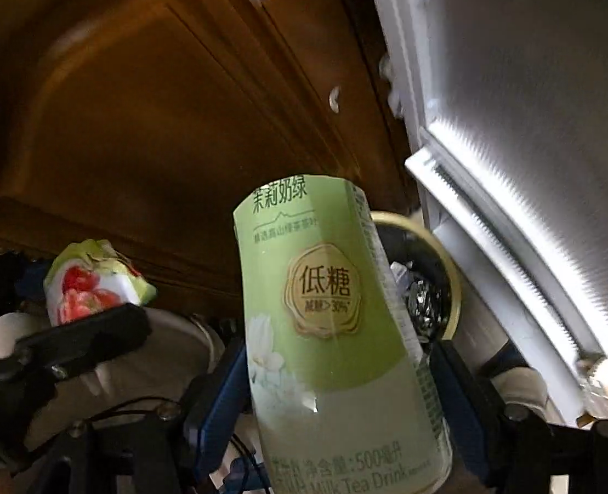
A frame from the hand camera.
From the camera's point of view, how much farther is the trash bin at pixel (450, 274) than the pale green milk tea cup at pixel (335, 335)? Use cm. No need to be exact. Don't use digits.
thirty-one centimetres
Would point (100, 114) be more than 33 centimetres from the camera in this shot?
no
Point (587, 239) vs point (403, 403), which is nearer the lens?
point (403, 403)
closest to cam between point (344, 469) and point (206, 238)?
point (344, 469)
